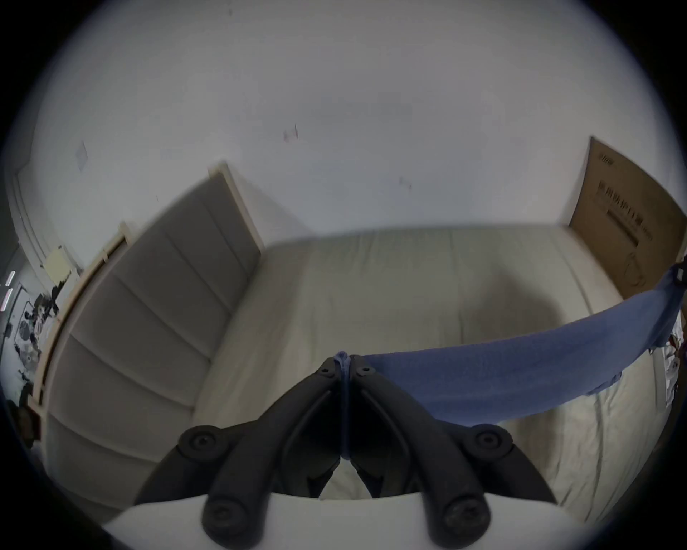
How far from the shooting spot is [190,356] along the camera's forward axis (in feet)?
1.268

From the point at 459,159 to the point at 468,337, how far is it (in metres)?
0.541

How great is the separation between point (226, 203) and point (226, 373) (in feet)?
1.686

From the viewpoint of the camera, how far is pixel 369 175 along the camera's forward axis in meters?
0.602

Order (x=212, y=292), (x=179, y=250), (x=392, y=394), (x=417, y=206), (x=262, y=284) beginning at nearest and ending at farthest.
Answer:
1. (x=392, y=394)
2. (x=179, y=250)
3. (x=212, y=292)
4. (x=262, y=284)
5. (x=417, y=206)

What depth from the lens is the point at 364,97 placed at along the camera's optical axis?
42.0 cm

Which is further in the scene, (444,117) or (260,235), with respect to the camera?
(260,235)

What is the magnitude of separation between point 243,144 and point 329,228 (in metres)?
0.439

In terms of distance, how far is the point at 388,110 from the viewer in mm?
443

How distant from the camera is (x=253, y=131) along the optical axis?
0.496 meters

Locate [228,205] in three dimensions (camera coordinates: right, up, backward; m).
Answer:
(-0.386, 0.235, -0.587)

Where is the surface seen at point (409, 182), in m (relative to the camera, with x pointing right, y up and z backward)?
(0.217, 0.306, -0.604)

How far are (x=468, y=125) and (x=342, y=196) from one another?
486 millimetres

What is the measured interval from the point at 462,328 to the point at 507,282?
0.208 meters

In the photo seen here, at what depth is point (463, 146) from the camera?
0.484 m

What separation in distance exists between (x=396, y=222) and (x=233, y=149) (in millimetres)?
619

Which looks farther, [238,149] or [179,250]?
[238,149]

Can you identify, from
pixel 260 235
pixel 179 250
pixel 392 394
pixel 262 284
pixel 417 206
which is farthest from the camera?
pixel 260 235

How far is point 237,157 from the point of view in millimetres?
556

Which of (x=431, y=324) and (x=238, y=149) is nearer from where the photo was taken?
(x=431, y=324)

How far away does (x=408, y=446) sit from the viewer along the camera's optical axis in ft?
0.149

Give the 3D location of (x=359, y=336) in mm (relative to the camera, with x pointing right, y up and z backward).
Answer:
(32, -125, -411)

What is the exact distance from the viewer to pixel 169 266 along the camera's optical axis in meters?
0.360
